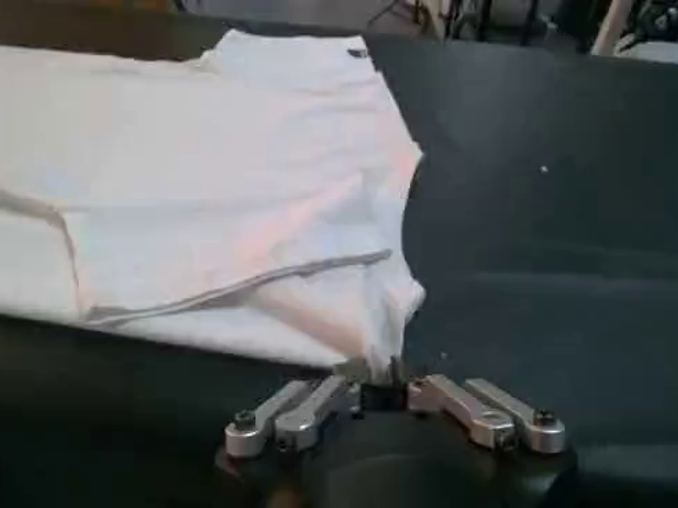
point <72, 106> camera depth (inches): 16.3
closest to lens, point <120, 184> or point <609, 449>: point <609, 449>
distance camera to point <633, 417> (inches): 8.5
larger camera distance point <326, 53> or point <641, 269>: point <326, 53>
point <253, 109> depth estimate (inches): 16.5
